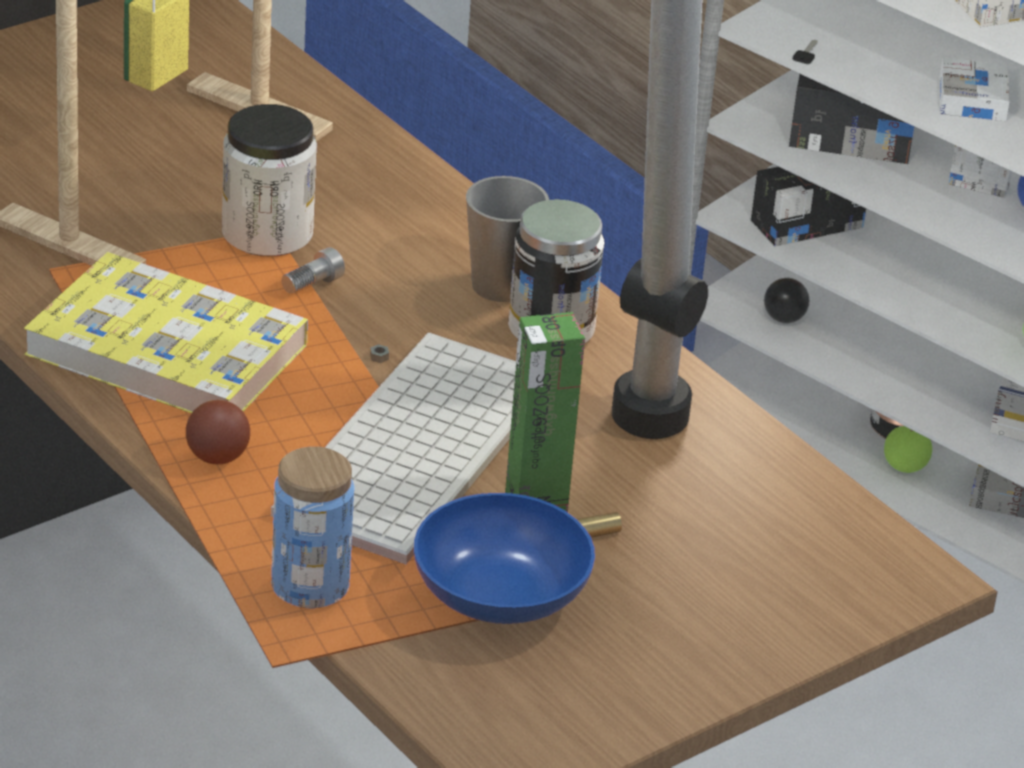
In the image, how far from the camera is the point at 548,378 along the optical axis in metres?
2.766

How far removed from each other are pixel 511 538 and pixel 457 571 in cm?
5.9

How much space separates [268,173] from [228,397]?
0.897ft

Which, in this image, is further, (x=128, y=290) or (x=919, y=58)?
(x=919, y=58)

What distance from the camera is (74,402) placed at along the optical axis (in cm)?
294.8

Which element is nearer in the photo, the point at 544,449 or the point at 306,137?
the point at 544,449

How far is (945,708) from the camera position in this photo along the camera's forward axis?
3.727 metres

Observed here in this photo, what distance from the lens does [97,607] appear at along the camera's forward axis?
3.768m

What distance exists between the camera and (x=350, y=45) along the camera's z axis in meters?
4.640

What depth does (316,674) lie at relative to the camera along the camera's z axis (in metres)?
3.700

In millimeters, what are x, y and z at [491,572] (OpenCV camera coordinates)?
(-17, 159, 2784)

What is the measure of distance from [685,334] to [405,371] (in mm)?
264

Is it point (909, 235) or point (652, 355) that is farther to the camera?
point (909, 235)

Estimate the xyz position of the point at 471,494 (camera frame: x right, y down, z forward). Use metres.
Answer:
(-0.035, 0.096, 2.880)

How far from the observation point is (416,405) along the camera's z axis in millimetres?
2947

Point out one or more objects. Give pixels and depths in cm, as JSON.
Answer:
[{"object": "keyboard", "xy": [424, 440], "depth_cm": 290.5}, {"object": "jar", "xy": [557, 263], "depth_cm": 299.8}]

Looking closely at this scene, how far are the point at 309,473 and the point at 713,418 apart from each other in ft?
1.554

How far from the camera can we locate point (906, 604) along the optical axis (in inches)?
110.15
